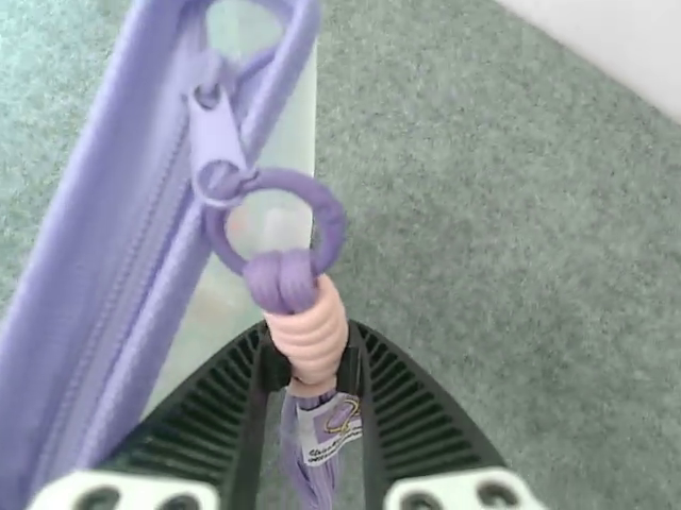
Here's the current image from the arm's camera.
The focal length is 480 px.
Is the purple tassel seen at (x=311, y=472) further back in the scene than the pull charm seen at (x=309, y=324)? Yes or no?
Yes
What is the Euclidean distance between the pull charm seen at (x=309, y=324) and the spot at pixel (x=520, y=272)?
Around 231 millimetres.
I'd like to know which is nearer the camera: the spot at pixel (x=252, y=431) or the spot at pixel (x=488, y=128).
It looks like the spot at pixel (x=252, y=431) is nearer.
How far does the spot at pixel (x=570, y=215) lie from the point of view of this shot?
I'd estimate 321 millimetres.
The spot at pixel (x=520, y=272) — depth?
307 millimetres.
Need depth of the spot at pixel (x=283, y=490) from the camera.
That's 259 millimetres.
